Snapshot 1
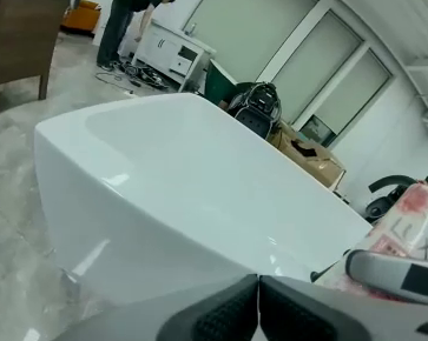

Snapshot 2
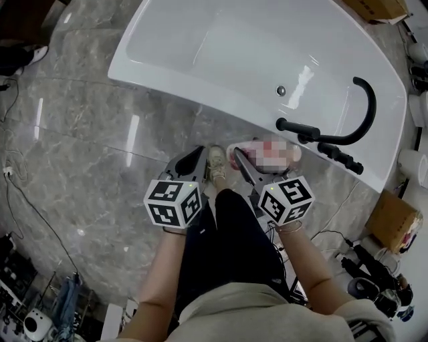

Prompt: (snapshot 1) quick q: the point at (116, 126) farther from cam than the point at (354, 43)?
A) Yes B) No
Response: B

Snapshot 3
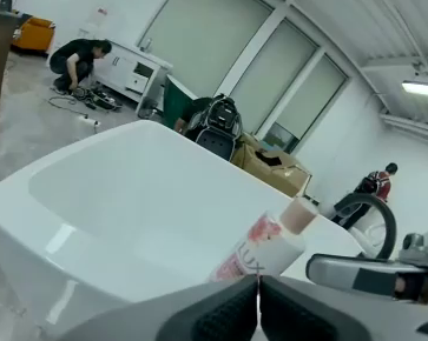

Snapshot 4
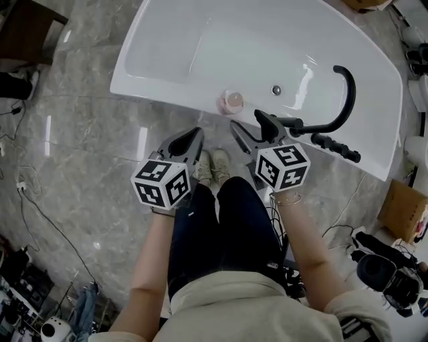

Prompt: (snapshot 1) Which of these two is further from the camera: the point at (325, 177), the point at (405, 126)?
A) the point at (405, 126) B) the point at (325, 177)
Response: A

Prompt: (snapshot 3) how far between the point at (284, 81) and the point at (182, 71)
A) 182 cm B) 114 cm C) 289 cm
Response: A

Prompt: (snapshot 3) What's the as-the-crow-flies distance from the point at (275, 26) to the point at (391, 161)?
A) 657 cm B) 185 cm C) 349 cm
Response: C

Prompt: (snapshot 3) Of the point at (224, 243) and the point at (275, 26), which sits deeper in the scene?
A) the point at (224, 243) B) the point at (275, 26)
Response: B

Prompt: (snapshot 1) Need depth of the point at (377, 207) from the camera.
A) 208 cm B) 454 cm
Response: A

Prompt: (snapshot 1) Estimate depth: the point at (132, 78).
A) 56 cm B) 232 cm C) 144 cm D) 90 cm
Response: B

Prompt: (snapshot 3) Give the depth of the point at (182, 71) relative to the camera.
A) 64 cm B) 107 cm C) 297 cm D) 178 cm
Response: C

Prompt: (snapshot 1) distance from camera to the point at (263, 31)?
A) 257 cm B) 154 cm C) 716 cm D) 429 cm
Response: A

